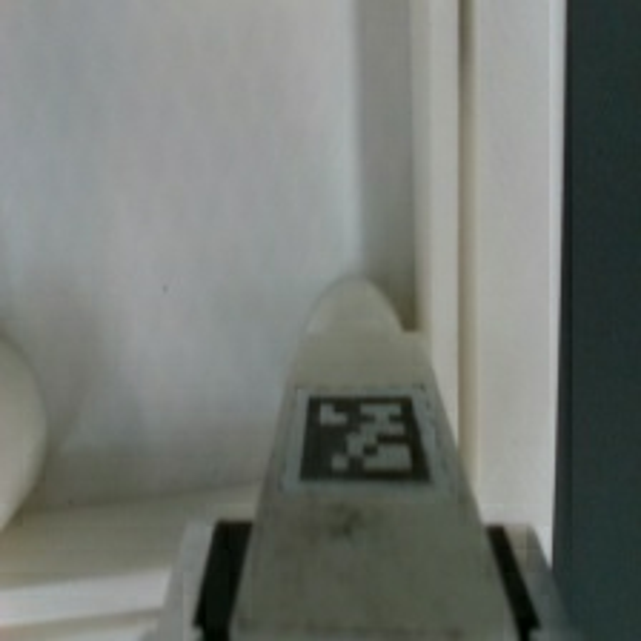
In three-dimensional space, how far apart are the spot at 299,333 and the spot at 545,465?
(1) 3 centimeters
(2) 7 centimeters
(3) 4 centimeters
(4) 12 centimeters
Answer: 2
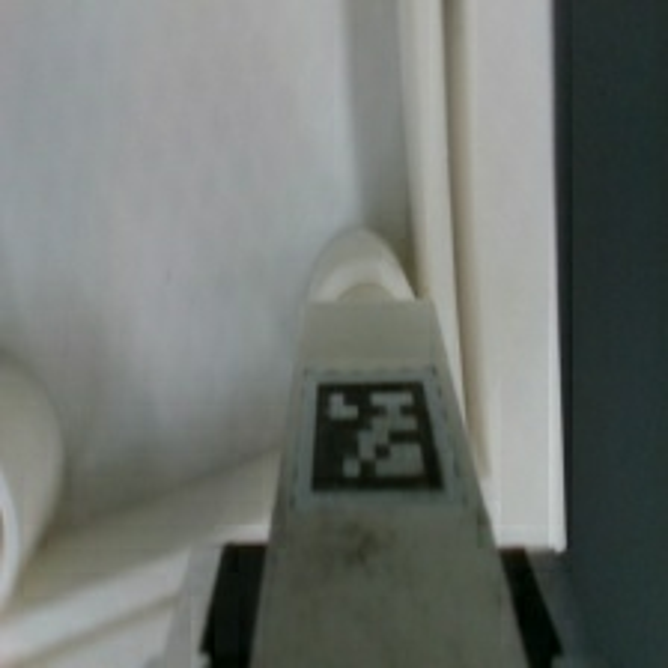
In three-dimensional space, how far apart are the spot at 585,460 and the spot at 278,335?
(1) 11 centimeters
(2) 30 centimeters
(3) 18 centimeters
Answer: 1
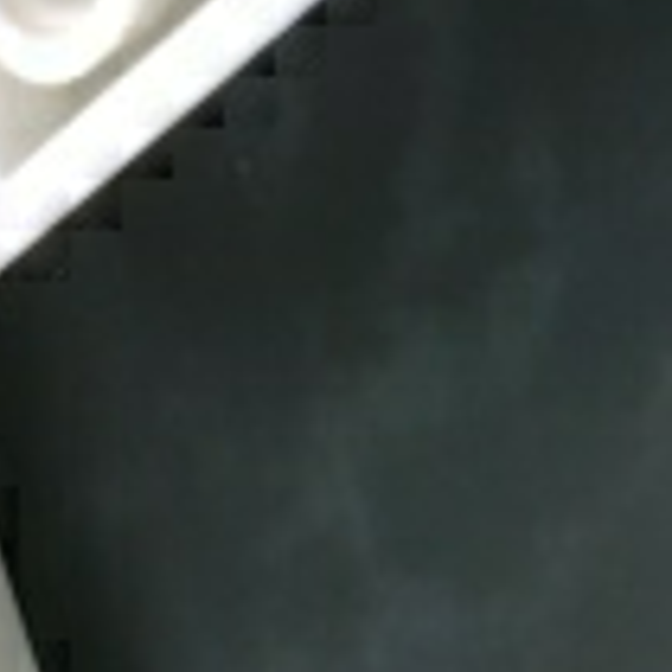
In three-dimensional space, how far apart are the spot at 214,617 and the spot at 387,425?
(1) 6 centimeters
(2) 4 centimeters
Answer: 2
